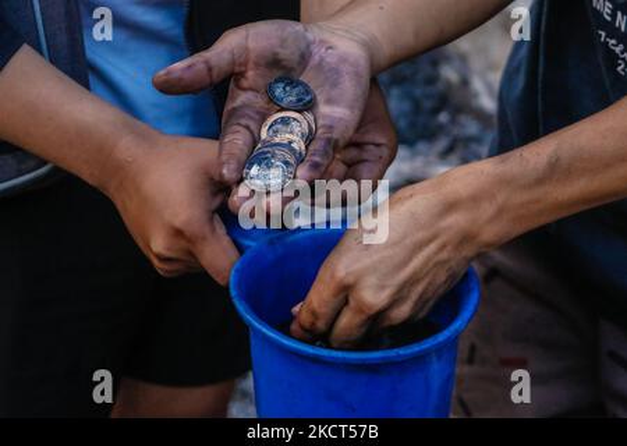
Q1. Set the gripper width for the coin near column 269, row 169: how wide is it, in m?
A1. That'd be about 0.03 meters.

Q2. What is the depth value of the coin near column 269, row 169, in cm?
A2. 67 centimeters, roughly.

